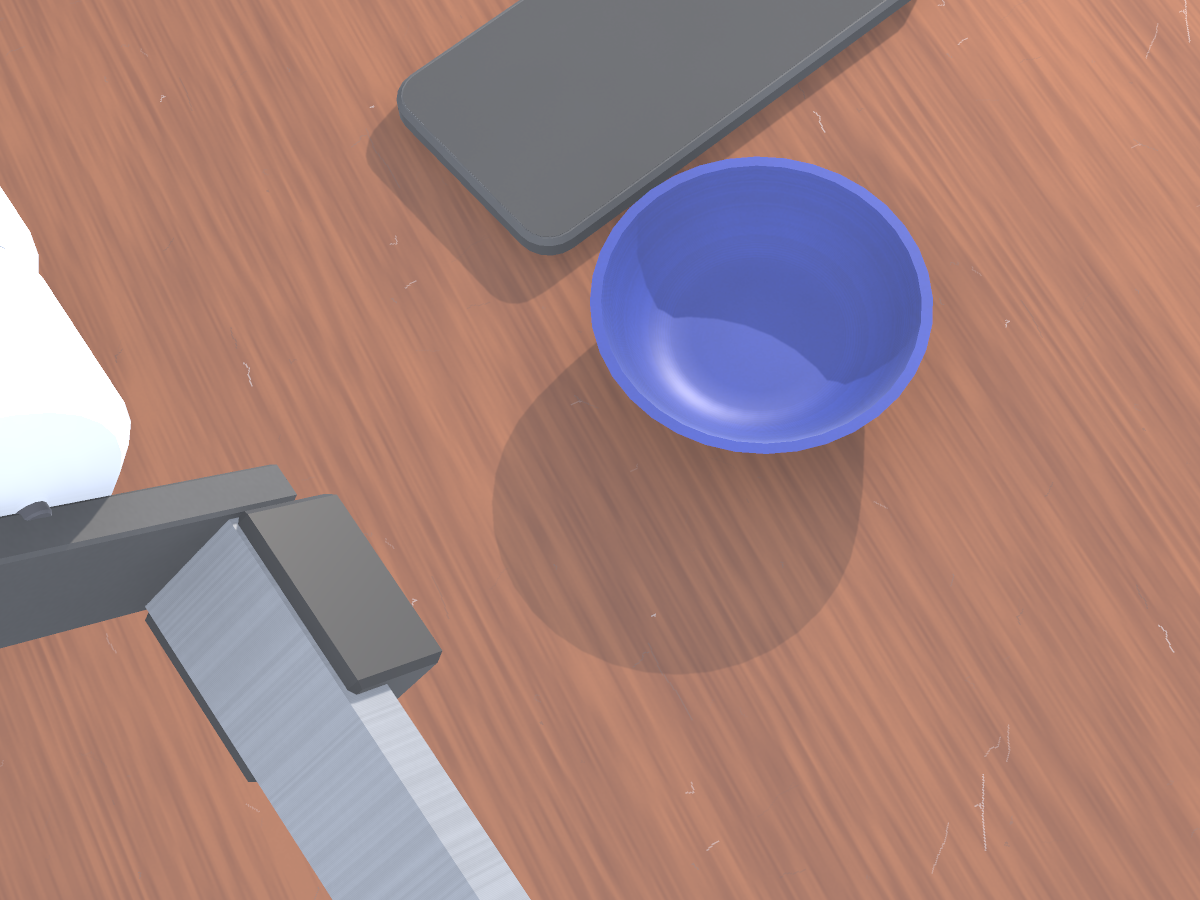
### camera to the bowl at column 761, row 305 distance pls
(in millimetres) Digits only.
565

### From where the camera stands, is the spot at column 64, row 789 or the spot at column 332, row 56 closer?
spot at column 64, row 789

### What's the distance from my viewpoint to the spot at column 757, row 200 in millimetres? Digits only.
569

### Depth to the spot at column 1001, row 376, please. (in millimetres) Digits only.
558

### Judging from the image, how far is the spot at column 616, row 506 from the bowl at column 761, row 305 in millimetres? Digits only.
71

### does the spot at column 616, row 506 exceed 410 mm in distance from the camera
(Y/N)
Y

